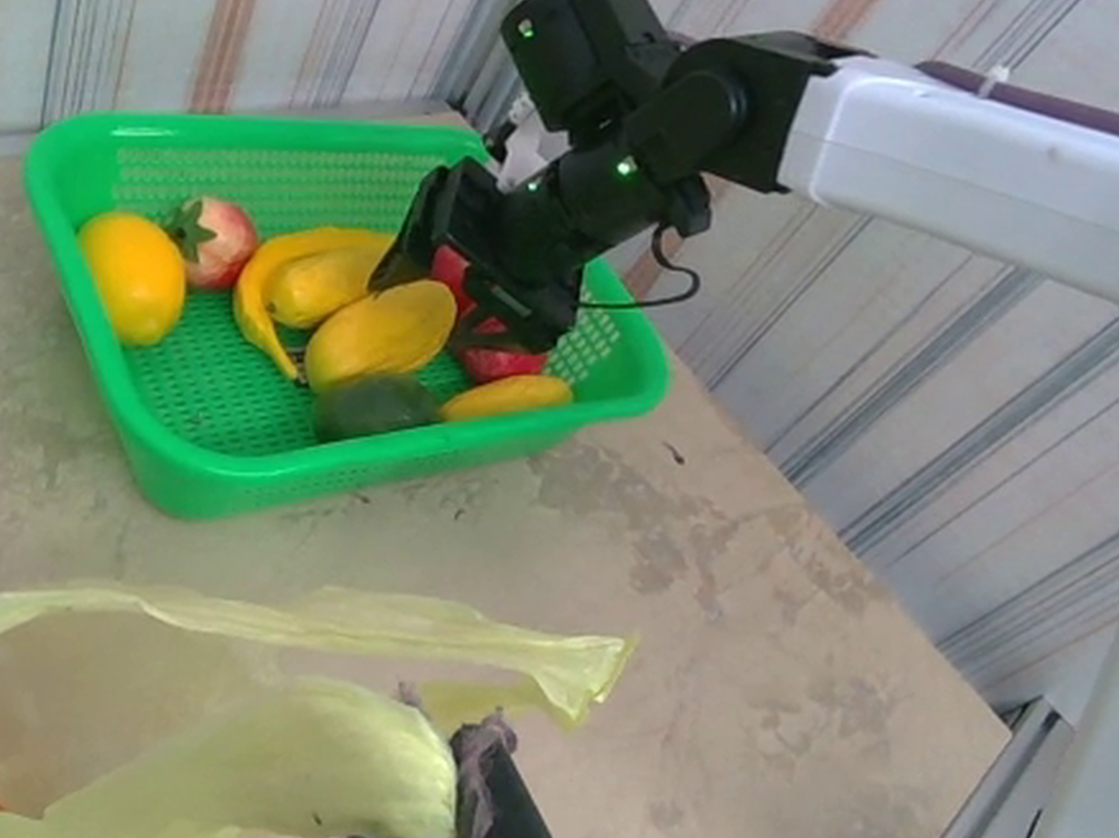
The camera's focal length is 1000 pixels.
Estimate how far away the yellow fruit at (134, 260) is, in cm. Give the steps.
Actual size ≈ 8.0 cm
Edges: (115, 212), (164, 336)
Size in pixels = sqrt((164 - 115)^2 + (336 - 212)^2) = 133 px
Distance from the camera = focal length * actual size / size in pixels = 1000 * 8.0 / 133 = 60.2 cm
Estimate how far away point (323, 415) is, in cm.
59.8
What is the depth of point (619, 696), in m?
0.602
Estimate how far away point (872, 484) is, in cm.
82.0
